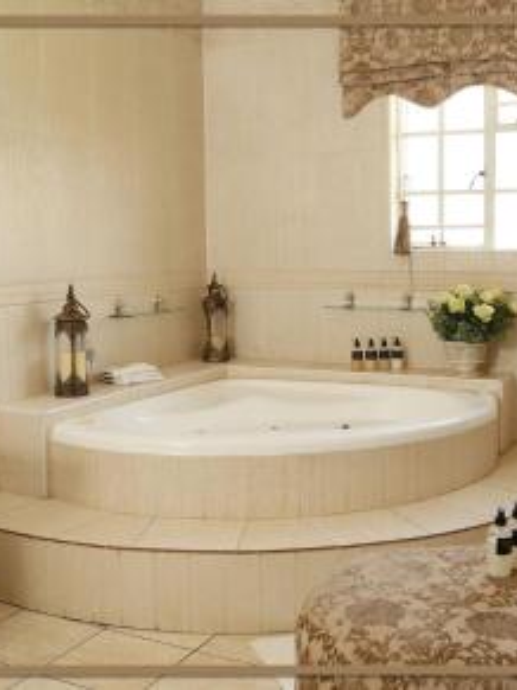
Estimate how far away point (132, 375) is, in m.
3.289
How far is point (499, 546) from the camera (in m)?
1.710
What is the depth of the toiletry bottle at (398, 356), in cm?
363.7
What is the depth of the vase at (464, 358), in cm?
344.9
